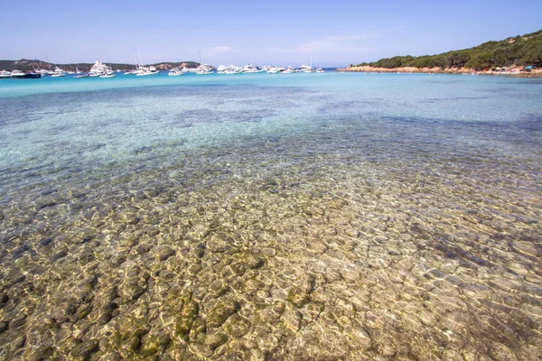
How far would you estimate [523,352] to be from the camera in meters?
4.75

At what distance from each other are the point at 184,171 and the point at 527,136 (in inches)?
929

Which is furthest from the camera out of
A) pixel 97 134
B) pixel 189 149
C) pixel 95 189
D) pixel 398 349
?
pixel 97 134

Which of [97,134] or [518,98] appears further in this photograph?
[518,98]

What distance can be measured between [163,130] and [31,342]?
19894 mm

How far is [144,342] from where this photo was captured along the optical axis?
5.13 metres

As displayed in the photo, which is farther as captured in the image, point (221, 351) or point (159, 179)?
point (159, 179)

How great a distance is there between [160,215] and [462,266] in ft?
31.2

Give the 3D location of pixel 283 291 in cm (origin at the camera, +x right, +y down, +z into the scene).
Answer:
(29, 265, 629)

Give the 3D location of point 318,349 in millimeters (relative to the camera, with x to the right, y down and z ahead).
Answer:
(886, 3164, 4941)

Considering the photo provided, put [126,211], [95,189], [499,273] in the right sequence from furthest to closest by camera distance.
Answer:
[95,189] > [126,211] > [499,273]

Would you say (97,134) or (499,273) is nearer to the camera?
(499,273)

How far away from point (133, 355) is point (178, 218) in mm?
5038

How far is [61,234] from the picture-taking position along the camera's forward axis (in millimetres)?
8656

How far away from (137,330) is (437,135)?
865 inches

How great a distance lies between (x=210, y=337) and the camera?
523cm

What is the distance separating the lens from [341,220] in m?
9.17

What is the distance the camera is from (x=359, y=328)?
5.34 m

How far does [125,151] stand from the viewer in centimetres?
1719

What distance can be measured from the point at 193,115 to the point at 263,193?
71.7ft

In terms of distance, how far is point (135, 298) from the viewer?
618 centimetres

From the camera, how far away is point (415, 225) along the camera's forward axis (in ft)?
28.6

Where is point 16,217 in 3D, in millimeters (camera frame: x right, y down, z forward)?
(-9260, 1332, 9633)
